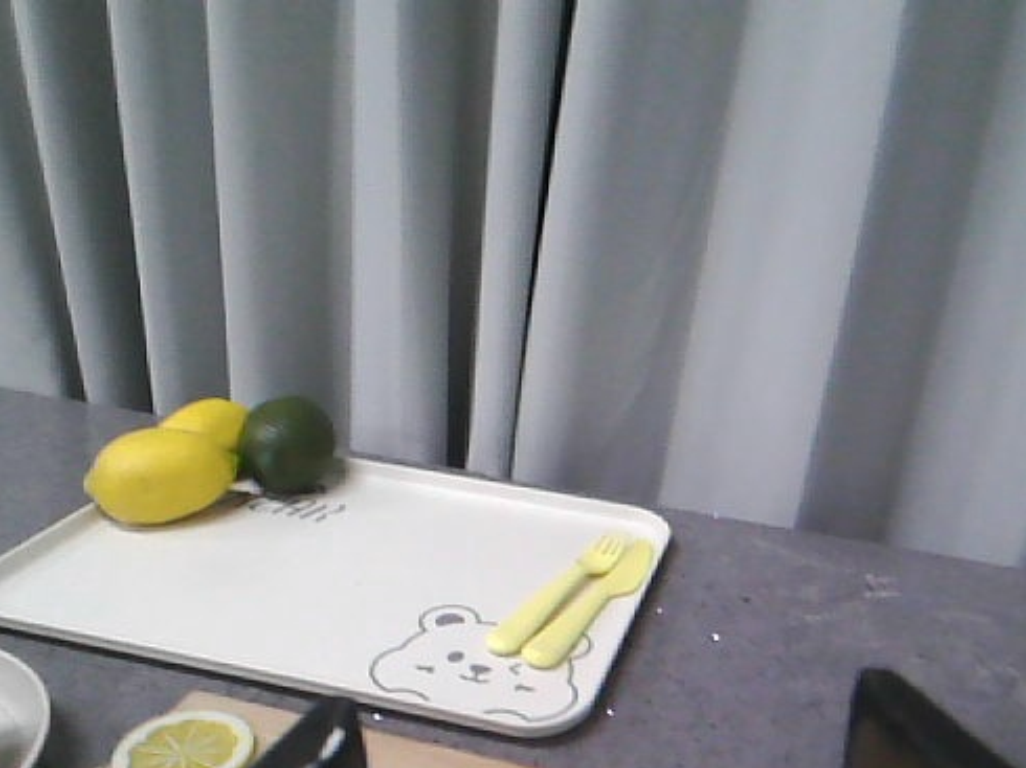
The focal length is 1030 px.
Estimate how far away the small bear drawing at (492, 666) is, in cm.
59.6
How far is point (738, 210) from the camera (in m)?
0.711
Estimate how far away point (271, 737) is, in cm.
48.5
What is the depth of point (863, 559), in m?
0.724
